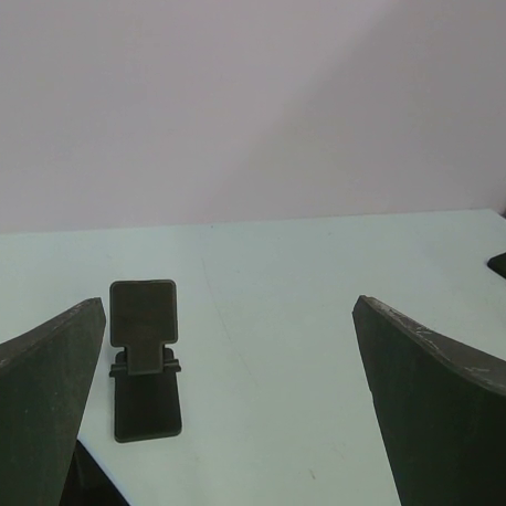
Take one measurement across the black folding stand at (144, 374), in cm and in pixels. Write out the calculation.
Actual size ~ 16.1 cm
Edges: (142, 282), (147, 439)
Size in the image = sqrt((147 - 142)**2 + (439 - 282)**2) = 157 px
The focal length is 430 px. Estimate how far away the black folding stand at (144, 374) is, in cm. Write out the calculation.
Depth = focal length * actual size / size in the image = 430 * 16.1 / 157 = 44.1 cm
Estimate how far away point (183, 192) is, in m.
0.729
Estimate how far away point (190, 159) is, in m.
0.695
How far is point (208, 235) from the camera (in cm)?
74.8
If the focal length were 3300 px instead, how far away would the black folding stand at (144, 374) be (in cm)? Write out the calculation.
Depth = focal length * actual size / size in the image = 3300 * 16.1 / 157 = 338.4 cm
